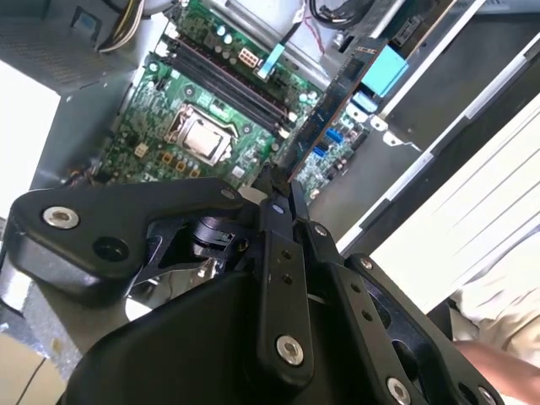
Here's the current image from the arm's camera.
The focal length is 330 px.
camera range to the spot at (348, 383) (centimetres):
6.9
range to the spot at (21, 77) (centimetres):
22.4
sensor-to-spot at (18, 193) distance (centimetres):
26.9
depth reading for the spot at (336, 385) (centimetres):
6.8
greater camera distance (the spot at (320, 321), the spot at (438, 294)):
spot at (438, 294)
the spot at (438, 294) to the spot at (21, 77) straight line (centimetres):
59.7
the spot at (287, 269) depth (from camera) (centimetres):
8.6
